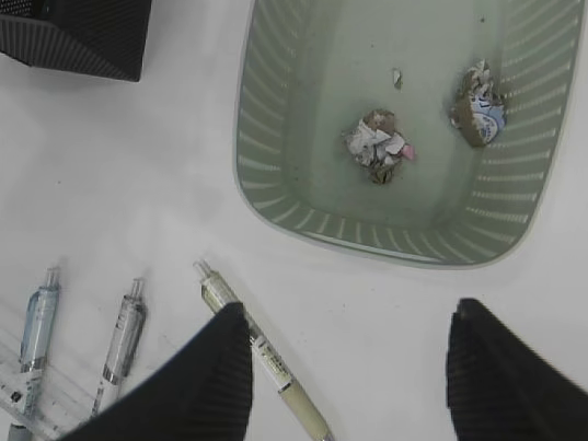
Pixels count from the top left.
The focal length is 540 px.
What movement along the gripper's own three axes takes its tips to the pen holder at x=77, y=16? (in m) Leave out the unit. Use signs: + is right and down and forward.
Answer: -0.124, -0.048, 0.173
